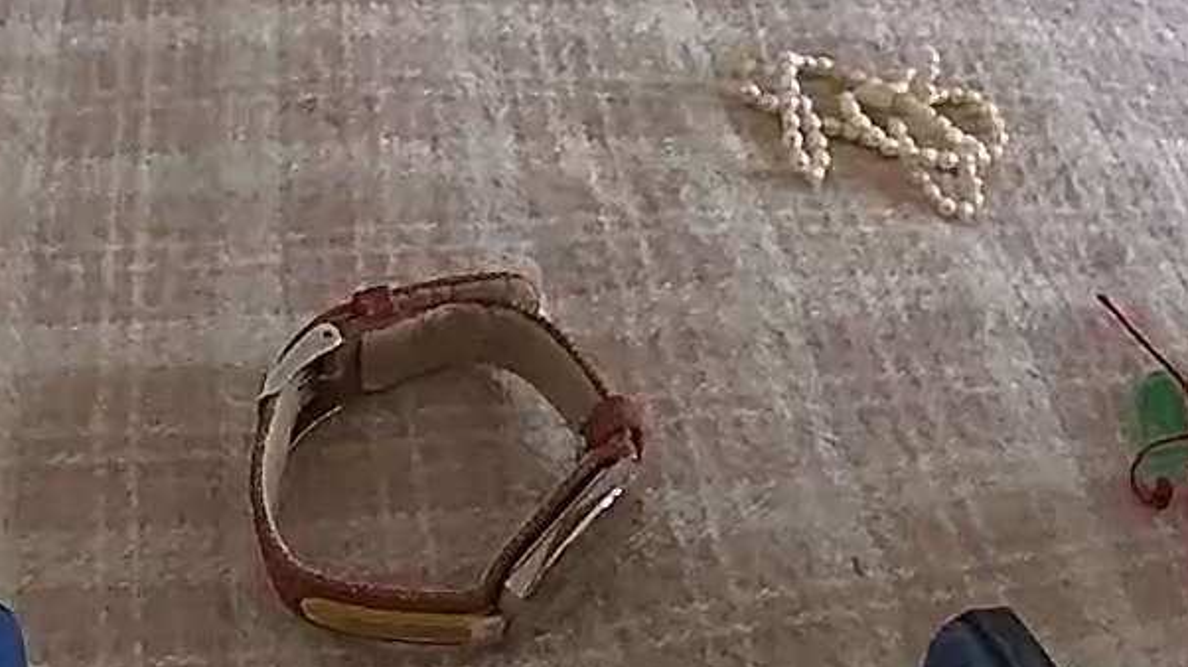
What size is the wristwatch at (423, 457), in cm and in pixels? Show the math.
Physical span ≈ 5.4 cm
Endpoints: (299, 333), (553, 587)
Apparent span = √((553 - 299)² + (587 - 333)²) = 359 px
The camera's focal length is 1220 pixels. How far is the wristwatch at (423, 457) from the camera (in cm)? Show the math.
Distance from the camera = focal length × physical span / apparent span = 1220 × 5.4 / 359 = 18.4 cm
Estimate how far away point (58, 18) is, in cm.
25.2
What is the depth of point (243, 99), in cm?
24.1
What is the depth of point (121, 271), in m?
0.213
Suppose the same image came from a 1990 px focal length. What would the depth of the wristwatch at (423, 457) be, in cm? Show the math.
Distance from the camera = focal length × physical span / apparent span = 1990 × 5.4 / 359 = 29.9 cm
